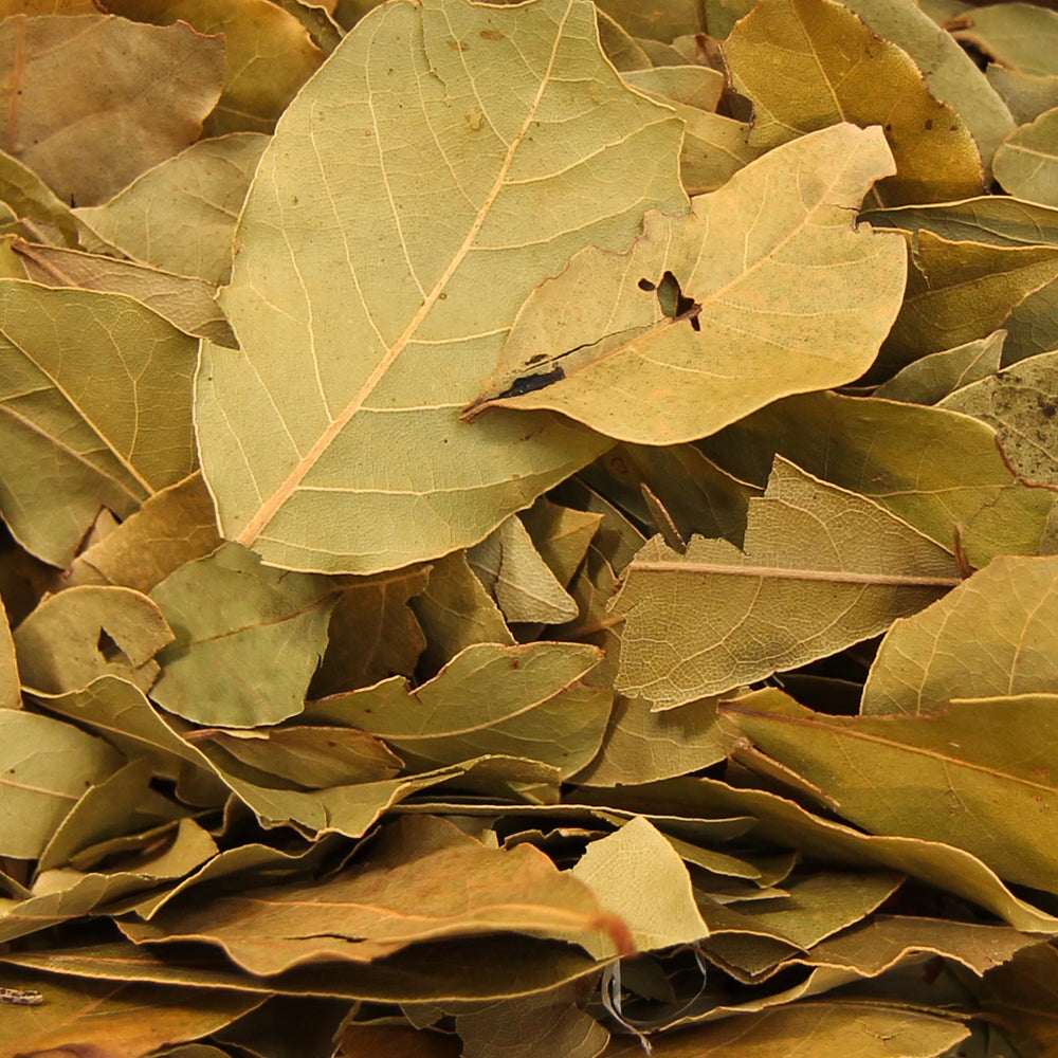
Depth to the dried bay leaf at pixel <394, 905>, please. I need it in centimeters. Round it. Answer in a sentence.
The dried bay leaf at pixel <394, 905> is at a depth of 17cm.
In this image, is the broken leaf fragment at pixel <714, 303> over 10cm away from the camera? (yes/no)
yes
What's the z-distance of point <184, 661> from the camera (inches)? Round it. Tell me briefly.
Point <184, 661> appears at a camera distance of 7in.
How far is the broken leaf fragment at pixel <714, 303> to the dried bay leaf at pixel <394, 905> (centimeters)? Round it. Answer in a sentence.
A string stretched from the broken leaf fragment at pixel <714, 303> to the dried bay leaf at pixel <394, 905> would measure 7cm.
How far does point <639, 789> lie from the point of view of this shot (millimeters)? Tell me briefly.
The distance between the lens and point <639, 789> is 196mm.
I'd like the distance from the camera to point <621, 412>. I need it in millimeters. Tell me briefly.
From the lens, point <621, 412> is about 185mm away.
